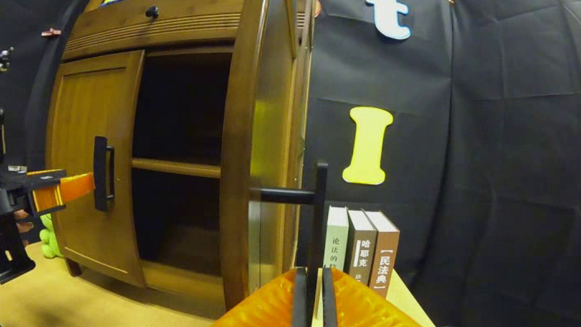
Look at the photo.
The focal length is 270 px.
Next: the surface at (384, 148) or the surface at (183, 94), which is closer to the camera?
The surface at (183, 94)
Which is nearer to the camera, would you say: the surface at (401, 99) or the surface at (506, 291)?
The surface at (506, 291)
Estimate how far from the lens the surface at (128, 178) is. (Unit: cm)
40.8 centimetres
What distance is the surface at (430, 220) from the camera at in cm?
101.4 centimetres
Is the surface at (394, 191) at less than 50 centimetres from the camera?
No
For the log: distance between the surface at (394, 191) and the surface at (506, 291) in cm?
64.3 centimetres
